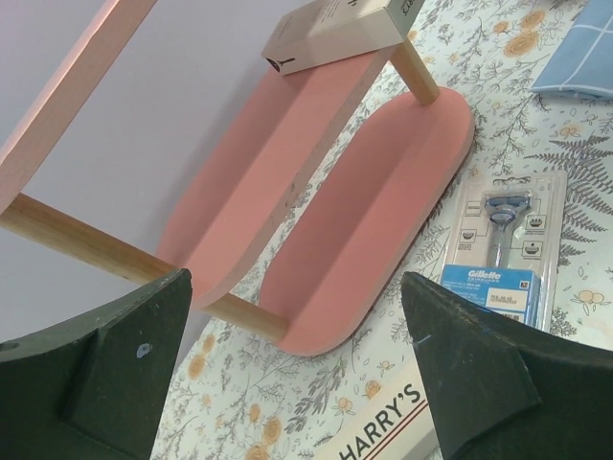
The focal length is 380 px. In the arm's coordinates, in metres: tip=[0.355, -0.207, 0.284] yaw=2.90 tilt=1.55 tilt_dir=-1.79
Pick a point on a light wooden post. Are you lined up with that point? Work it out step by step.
Light wooden post: pixel (407, 62)
Going straight down, the gripper lands at: (495, 407)
Gap right in the picture ≈ 0.039 m (measured in the arm's xy plane; from this camera angle, the point appears left of the landing spot)
Gap up in the picture ≈ 0.355 m
Picture right, in the arm's axes = (cos(yaw), sin(yaw)) = (cos(2.90), sin(2.90)) = (-0.971, 0.239)
Picture up, in the arm's axes = (-sin(yaw), cos(yaw)) = (-0.239, -0.971)
Move = gap right · picture right + gap up · picture up = 0.039 · (-0.971, 0.239) + 0.355 · (-0.239, -0.971) = (-0.123, -0.335) m
Goal = tip + move = (0.355, -0.207) + (-0.123, -0.335) = (0.232, -0.542) m
Length of the move = √((-0.123)² + (-0.335)²) = 0.357 m
Lined up (within 0.02 m)? 0.357 ≥ 0.02, so no
